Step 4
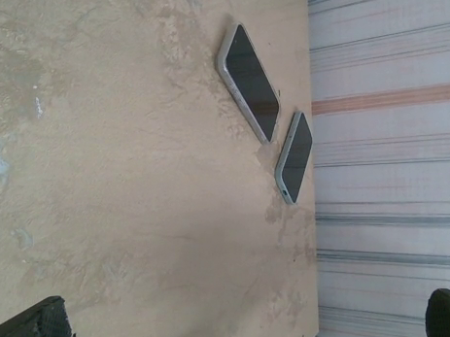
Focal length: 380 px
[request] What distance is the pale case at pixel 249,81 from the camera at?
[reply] 45.2 centimeters
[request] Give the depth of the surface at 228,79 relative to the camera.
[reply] 41.4 centimeters
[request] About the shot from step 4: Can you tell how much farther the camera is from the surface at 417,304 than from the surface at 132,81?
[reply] 36.6 centimeters
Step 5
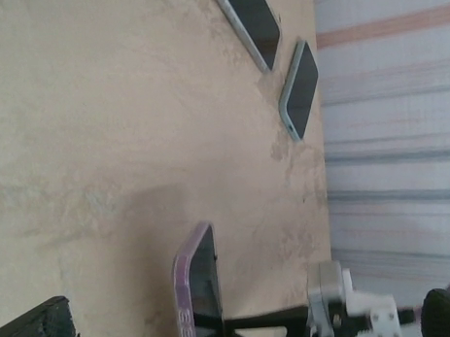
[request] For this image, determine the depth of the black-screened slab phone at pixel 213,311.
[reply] 28.1 centimeters
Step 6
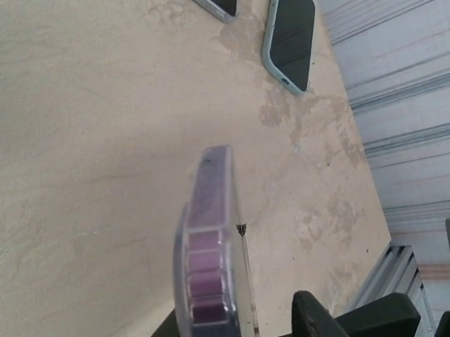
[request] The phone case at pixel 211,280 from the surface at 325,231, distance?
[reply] 38.3 centimeters
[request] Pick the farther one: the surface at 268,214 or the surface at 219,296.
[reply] the surface at 268,214
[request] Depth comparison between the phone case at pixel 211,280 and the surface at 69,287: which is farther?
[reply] the surface at 69,287
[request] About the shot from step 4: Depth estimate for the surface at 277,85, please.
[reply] 56.2 centimeters
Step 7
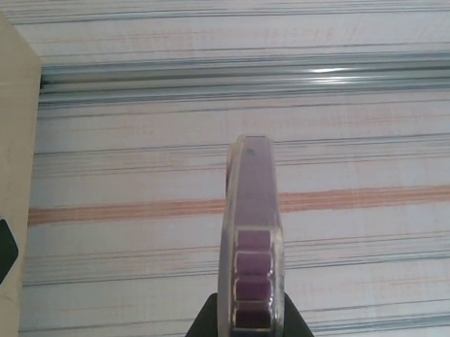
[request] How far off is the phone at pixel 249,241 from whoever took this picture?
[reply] 7.1 centimeters
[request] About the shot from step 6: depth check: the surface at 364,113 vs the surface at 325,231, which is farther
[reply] the surface at 364,113
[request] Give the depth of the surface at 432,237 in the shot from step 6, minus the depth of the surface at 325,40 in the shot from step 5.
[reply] -11.5 centimeters
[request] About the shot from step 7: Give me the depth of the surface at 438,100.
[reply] 75.7 centimeters
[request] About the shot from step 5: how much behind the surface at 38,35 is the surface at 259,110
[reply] 23.2 centimeters
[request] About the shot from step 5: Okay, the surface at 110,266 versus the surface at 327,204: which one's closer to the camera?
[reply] the surface at 110,266
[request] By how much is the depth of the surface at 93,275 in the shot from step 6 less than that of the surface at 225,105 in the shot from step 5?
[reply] 15.8 centimeters
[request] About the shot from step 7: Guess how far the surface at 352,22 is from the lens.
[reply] 63.2 centimeters
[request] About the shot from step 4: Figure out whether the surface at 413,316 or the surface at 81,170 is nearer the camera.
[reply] the surface at 81,170
